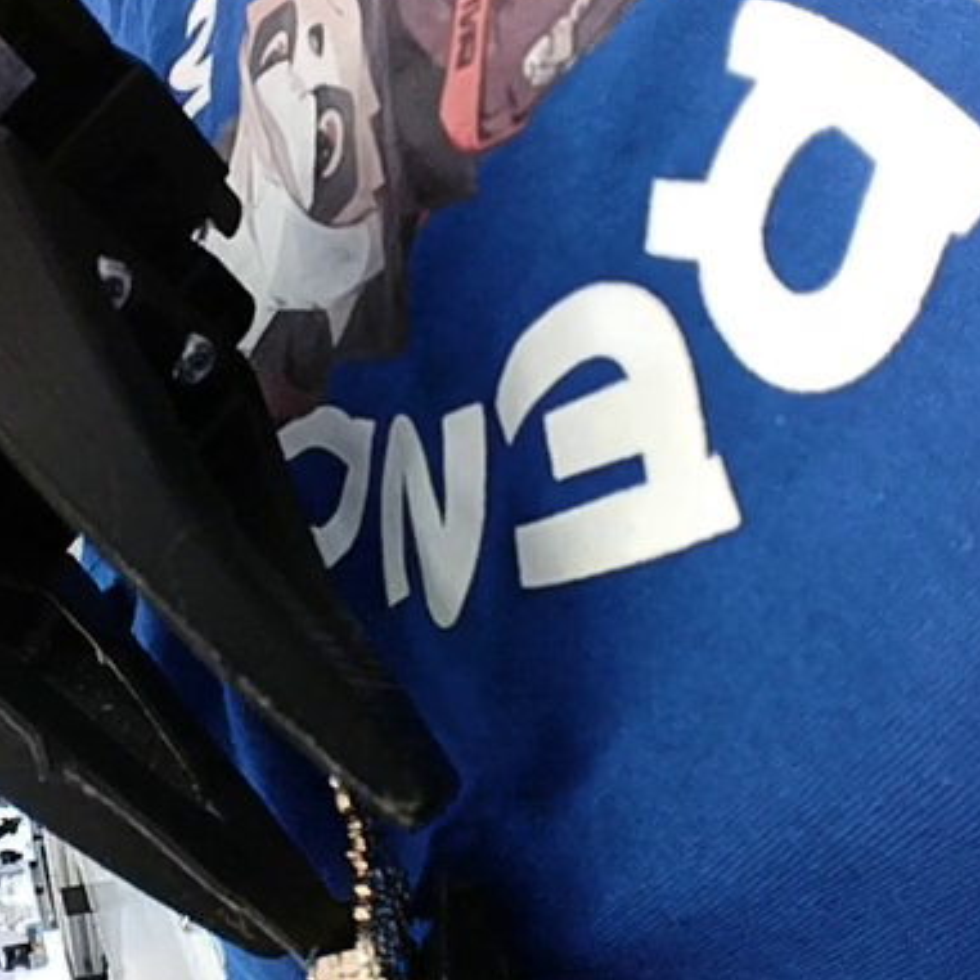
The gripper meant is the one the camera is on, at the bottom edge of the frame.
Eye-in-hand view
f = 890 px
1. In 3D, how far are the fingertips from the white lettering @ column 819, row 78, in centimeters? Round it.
10 centimetres
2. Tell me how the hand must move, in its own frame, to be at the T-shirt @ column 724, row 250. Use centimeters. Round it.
right 3 centimetres, up 7 centimetres and forward 1 centimetre
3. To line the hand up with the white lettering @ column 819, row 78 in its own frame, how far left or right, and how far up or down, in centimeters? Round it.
right 4 centimetres and up 9 centimetres
